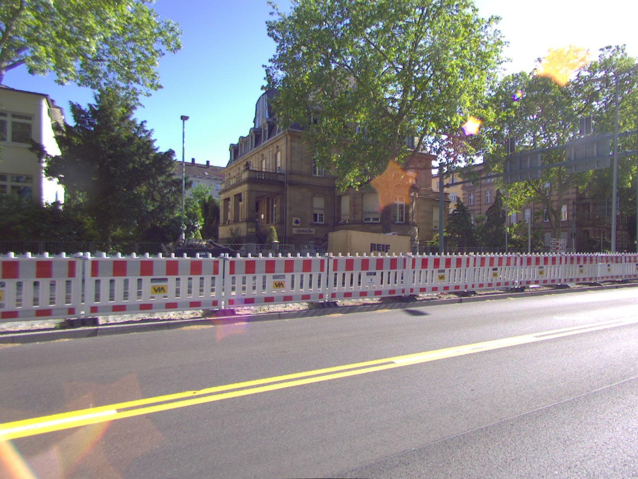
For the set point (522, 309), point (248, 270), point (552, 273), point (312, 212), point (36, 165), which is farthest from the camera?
point (312, 212)

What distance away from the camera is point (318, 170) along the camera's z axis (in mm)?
35412

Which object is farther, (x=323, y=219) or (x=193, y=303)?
(x=323, y=219)

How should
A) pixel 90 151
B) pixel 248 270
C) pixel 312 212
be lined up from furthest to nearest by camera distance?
pixel 312 212 → pixel 90 151 → pixel 248 270

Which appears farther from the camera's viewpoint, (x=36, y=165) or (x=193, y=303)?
(x=36, y=165)

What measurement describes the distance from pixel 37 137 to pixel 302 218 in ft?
61.2

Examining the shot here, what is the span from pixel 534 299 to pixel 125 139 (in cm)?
2051

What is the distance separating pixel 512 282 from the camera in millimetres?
11719

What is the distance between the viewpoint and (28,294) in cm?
1429

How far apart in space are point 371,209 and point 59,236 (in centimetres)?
2180

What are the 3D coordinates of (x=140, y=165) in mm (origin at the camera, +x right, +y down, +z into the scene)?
(-10014, -3986, 22504)

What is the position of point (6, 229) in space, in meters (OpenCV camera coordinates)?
(-15.53, -0.46, 20.08)

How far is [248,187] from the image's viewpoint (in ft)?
106

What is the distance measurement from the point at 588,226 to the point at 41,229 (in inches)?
2352

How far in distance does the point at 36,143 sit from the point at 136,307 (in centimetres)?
2064

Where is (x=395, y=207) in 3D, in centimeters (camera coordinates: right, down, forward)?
(662, -263, 3357)

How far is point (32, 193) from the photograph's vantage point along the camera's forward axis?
23600 mm

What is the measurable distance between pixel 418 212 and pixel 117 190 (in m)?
28.4

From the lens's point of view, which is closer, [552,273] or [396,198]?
[552,273]

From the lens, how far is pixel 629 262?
1518cm

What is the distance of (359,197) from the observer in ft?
108

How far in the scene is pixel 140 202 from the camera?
2215cm

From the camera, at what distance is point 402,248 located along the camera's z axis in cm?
2118
